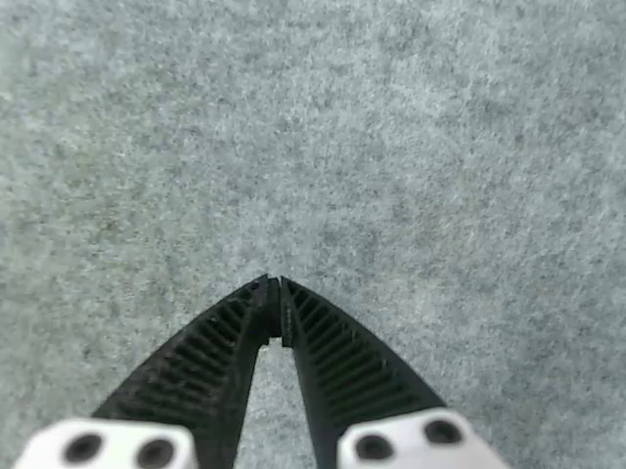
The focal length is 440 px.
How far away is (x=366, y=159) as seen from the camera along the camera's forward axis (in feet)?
0.432

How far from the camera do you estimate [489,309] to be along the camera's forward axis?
0.141 meters

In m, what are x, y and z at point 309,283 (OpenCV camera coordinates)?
(0.001, 0.018, 0.140)

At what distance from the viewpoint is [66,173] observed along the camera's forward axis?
0.438 ft

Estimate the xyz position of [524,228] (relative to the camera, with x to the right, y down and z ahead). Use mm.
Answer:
(66, 0, 136)

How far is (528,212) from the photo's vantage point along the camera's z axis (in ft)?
0.442

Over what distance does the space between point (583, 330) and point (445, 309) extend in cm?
4.5

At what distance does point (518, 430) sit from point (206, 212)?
126 mm

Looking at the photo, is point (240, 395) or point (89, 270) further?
point (89, 270)

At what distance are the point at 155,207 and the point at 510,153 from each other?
0.107 m

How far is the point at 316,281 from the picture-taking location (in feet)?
0.457

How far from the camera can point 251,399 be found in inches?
5.85

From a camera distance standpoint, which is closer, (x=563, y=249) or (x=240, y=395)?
(x=240, y=395)

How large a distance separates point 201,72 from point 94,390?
108 mm

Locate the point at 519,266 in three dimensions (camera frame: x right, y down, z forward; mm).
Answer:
(66, 12, 138)

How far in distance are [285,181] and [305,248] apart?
2.2cm

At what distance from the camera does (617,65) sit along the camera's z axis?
0.125m

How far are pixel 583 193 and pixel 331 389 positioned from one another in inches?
3.89

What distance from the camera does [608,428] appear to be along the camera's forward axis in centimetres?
14.9

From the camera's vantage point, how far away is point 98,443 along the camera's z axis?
7.2 cm

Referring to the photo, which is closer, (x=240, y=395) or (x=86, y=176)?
(x=240, y=395)
